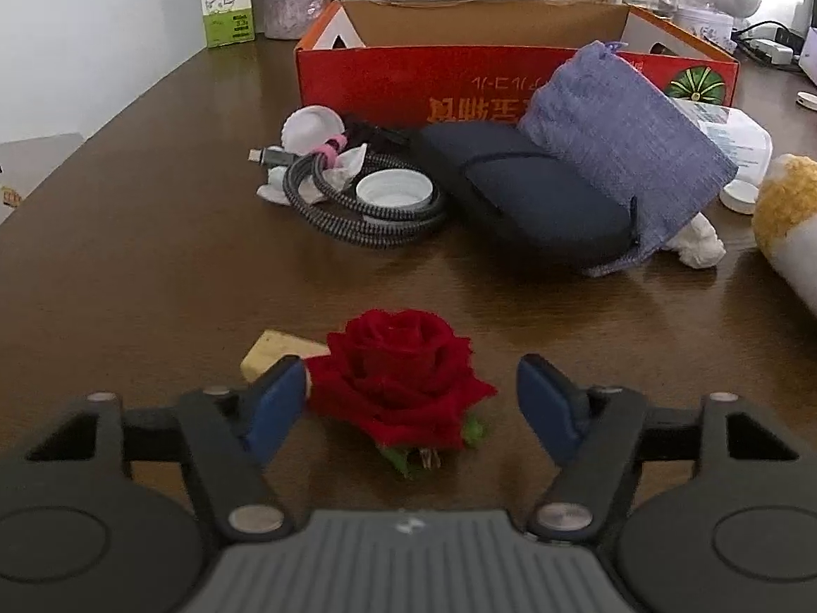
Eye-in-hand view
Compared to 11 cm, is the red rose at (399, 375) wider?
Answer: Nope
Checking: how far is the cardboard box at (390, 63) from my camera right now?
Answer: The depth is 33.4 cm.
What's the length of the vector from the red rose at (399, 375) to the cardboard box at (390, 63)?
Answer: About 23.5 cm, straight-line.
